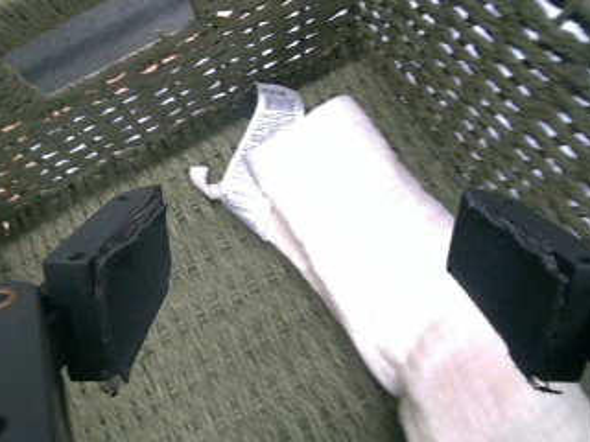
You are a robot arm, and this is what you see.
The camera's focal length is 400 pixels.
**Question:** In the actual world, point [412, 153] is how far from the handle cut-out @ [100, 35]? A rough figure will do. Tell me briefly.
**Answer:** Looks like 127 centimeters.

**Question:** In the actual world, point [72, 144] is how far from point [32, 225]? A rough figure will do. Tell me briefly.
**Answer:** Looks like 6 centimeters.

**Question:** In the actual world, point [284, 142] is how far from point [548, 139]? A rough figure will do. Tell me briefly.
**Answer:** Looks like 12 centimeters.

**Question:** In the actual world, point [93, 100] is how far from point [426, 96]? A rough figure will do. Tell me briefly.
**Answer:** Looks like 17 centimeters.

**Question:** Judging by depth only, is point [426, 96] nearer to the viewer than the handle cut-out @ [100, 35]? Return a boolean.
**Answer:** true

